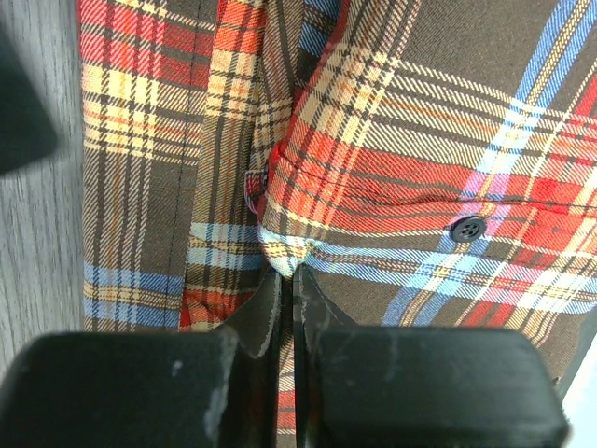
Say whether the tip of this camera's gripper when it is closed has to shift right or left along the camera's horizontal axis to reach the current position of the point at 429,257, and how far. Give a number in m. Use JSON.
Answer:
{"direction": "right", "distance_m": 0.053}

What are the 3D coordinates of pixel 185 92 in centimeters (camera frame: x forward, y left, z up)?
(12.0, 3.8, 4.4)

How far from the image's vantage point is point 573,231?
0.144m

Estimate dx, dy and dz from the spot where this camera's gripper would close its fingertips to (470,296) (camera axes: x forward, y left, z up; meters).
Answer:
(0.008, -0.077, -0.012)

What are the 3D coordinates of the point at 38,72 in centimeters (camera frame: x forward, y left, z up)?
(11.2, 8.1, 4.8)

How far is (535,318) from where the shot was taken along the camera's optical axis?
0.554 feet

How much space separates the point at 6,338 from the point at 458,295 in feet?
0.589

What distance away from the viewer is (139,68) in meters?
0.115

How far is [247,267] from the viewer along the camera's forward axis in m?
0.148

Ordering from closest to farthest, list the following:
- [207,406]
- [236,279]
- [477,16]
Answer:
[207,406], [477,16], [236,279]

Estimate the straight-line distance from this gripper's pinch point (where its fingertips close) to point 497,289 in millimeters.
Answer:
89

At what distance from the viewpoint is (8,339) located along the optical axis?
0.448ft

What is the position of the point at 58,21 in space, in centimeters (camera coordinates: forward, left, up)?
(11.0, 7.3, 6.2)

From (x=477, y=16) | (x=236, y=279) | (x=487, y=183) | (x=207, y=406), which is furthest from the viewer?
(x=236, y=279)

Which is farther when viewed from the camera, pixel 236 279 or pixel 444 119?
pixel 236 279

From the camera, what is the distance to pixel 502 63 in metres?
0.109

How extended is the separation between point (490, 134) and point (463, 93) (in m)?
0.019

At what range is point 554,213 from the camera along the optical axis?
0.140m

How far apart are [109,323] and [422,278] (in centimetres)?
12.2

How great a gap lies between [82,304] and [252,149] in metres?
0.090

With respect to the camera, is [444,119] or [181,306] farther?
[181,306]

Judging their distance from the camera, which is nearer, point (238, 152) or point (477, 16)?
point (477, 16)

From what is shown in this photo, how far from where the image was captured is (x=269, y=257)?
0.126 metres

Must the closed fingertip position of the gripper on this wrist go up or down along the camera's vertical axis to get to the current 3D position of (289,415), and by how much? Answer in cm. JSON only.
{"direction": "down", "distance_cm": 5.9}

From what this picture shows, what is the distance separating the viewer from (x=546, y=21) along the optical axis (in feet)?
0.352

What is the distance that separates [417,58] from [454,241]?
6.8 centimetres
